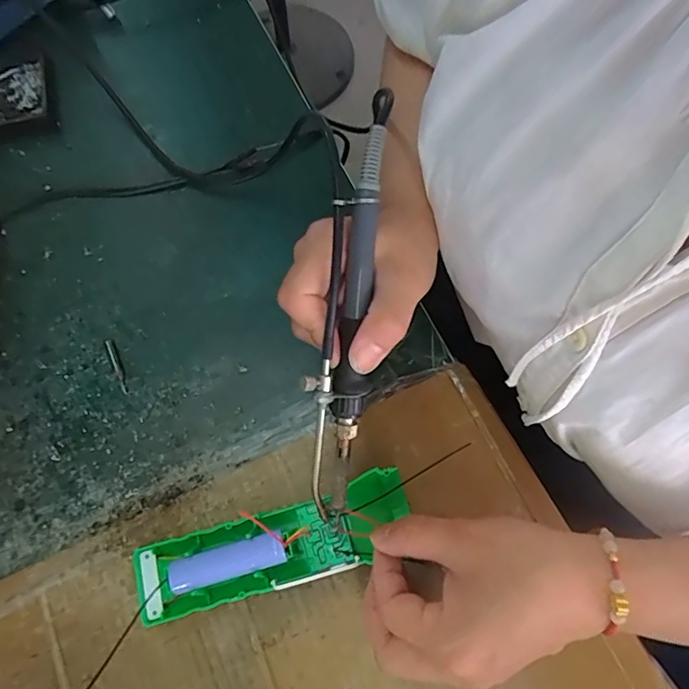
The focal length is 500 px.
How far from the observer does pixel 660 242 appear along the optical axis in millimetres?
185

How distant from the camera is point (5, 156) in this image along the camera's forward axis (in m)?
0.37

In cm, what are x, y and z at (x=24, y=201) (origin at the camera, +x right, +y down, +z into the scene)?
(-23.5, -10.5, 36.8)

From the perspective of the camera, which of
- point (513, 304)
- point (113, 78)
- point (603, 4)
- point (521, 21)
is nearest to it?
point (603, 4)

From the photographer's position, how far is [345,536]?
280 mm

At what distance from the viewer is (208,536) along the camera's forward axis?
291mm

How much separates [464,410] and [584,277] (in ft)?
0.46

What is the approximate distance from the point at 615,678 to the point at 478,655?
12.7cm

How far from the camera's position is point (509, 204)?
0.23 m

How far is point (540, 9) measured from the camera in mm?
194

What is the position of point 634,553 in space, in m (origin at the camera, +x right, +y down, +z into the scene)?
(0.132, 0.095, 0.228)

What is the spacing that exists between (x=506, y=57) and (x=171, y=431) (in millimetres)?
282

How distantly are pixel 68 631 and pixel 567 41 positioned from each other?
1.258 feet

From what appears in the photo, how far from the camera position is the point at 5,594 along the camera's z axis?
289mm

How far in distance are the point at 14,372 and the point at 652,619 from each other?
38.8 cm

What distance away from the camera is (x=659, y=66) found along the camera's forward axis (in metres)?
0.17

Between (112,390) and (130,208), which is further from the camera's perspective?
(130,208)

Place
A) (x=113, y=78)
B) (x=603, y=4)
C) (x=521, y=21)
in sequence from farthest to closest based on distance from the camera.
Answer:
1. (x=113, y=78)
2. (x=521, y=21)
3. (x=603, y=4)

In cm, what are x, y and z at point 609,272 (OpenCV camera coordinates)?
(10.5, -2.8, 19.9)

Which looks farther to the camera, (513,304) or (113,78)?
(113,78)

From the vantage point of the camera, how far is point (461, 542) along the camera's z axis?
9.38 inches

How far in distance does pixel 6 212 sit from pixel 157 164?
0.11 m

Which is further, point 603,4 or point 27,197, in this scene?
point 27,197
